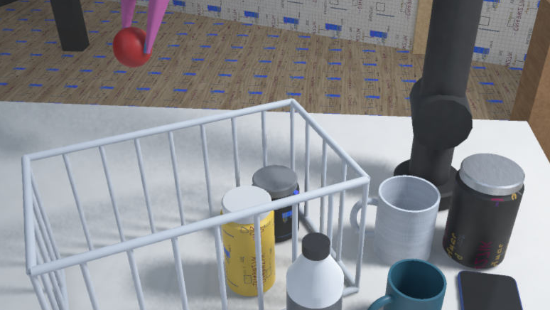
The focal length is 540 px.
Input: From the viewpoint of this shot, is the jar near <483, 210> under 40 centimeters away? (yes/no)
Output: No
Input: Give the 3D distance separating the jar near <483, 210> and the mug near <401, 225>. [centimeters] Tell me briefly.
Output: Around 10.5 centimeters, point to point.
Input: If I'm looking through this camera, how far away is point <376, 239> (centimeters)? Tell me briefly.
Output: Roughly 76.9 centimeters from the viewpoint.
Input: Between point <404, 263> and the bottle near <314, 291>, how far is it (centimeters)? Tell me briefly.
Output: They're about 15.1 centimeters apart.
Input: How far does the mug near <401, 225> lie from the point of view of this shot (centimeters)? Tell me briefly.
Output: The depth is 71.9 centimeters.
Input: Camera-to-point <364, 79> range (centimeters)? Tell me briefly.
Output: Approximately 280.5 centimeters.
